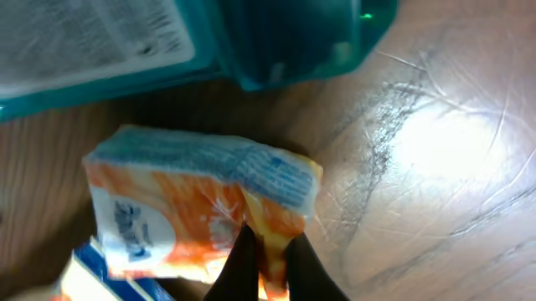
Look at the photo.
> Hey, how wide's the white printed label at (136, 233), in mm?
That'd be about 26 millimetres.
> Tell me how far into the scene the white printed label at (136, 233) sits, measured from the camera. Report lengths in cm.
It's roughly 9.1 centimetres from the lens.
